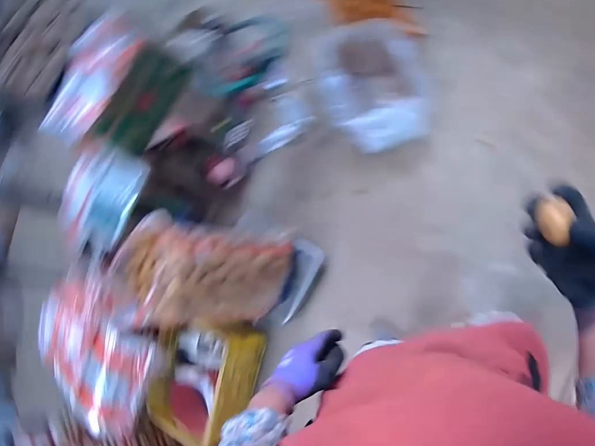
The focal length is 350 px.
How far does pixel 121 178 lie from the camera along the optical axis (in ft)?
3.471

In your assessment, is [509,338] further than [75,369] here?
No

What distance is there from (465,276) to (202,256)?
88.1 cm

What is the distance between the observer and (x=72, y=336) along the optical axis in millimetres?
1058

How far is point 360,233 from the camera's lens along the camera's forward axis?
1.331m

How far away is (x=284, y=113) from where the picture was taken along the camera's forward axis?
1.532 metres

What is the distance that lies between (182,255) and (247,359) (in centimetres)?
65.0

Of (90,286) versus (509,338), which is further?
(90,286)

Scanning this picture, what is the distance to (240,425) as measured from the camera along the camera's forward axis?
368mm

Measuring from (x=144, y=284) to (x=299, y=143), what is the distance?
2.931ft

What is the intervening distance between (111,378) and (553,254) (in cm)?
129.6

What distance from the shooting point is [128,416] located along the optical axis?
1.065 metres

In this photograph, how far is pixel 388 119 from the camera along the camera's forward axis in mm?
1215

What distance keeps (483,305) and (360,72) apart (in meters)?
0.955

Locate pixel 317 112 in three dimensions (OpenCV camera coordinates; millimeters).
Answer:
(68, -453, 1405)

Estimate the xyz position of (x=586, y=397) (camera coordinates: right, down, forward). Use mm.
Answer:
(291, 181, 238)

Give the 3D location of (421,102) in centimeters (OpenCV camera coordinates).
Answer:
(42.0, -43.4, 114.4)

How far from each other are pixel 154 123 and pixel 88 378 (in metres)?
0.928

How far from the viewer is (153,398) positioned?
1.243 meters

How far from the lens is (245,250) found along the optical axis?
100.6 cm
